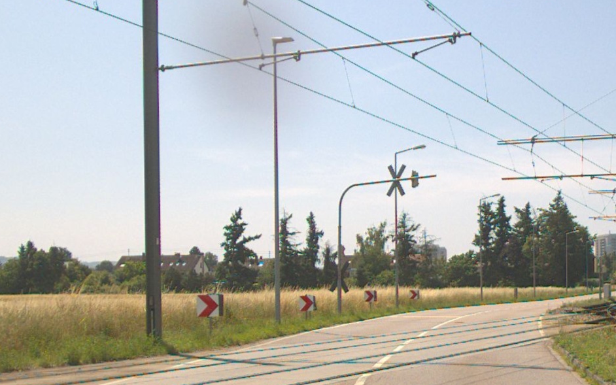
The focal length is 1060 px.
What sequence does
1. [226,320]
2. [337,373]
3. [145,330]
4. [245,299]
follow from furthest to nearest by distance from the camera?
1. [245,299]
2. [226,320]
3. [145,330]
4. [337,373]

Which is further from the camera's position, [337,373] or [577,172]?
[577,172]

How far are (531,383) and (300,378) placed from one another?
3470mm

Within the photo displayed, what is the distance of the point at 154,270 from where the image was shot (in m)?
23.4

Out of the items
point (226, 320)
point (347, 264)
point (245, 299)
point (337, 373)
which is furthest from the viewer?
point (347, 264)

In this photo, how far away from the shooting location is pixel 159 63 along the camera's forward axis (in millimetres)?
23910

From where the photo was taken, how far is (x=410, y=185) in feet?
140

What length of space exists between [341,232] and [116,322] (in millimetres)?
20601

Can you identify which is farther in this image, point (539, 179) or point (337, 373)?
point (539, 179)

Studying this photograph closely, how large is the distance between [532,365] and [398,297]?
40.0 metres

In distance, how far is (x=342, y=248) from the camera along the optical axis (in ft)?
144

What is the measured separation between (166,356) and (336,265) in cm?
2221

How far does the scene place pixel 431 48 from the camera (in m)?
20.4

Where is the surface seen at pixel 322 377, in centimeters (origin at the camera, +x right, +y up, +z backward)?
(22, -265, -1582)

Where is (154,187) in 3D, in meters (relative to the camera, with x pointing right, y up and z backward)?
(-3.27, 0.09, -23.43)

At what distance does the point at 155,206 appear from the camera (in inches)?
923

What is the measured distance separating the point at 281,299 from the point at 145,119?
11.1 metres

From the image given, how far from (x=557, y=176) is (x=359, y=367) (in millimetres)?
28560

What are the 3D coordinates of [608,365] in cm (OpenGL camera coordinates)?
(437, -240, -1495)

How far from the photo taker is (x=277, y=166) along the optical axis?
111ft

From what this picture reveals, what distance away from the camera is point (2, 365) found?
59.7 feet

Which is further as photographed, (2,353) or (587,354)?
(2,353)

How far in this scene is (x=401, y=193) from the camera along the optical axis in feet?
140
